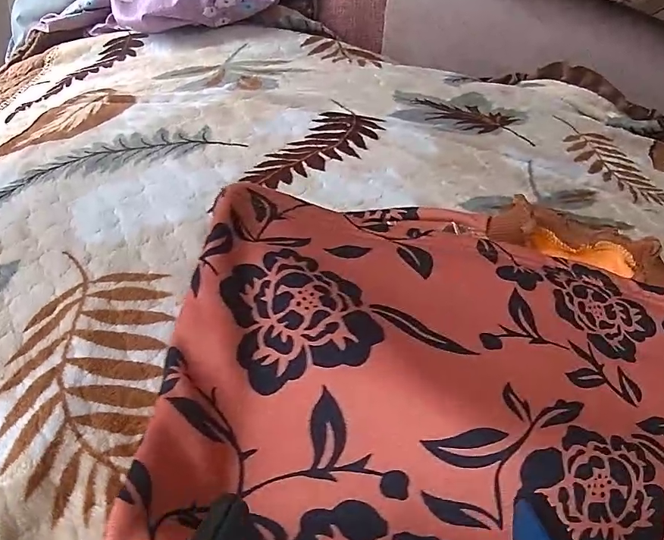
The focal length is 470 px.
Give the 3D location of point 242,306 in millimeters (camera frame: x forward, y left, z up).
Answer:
(207, 40, -16)

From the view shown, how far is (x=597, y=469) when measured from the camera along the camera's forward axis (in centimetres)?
15.2

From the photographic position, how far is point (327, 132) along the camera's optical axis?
0.405m

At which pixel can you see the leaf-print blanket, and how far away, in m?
[1,314], 0.232 m

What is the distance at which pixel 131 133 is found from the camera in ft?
1.285

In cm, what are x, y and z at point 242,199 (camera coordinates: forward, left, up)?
(25.1, 4.9, 4.0)

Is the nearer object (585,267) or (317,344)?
(317,344)

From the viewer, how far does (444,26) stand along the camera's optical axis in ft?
1.885

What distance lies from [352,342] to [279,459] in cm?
5.8

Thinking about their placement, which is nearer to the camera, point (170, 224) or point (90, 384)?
point (90, 384)

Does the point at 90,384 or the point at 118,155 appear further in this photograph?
the point at 118,155

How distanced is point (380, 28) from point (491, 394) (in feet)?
1.872

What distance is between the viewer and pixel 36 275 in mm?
256

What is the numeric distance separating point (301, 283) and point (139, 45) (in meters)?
0.530

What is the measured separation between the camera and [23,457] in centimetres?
16.5

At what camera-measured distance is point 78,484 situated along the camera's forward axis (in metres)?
0.163

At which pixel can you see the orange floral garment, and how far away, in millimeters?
(502, 405), 177 millimeters

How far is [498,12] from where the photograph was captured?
554mm

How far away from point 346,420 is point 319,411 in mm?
11
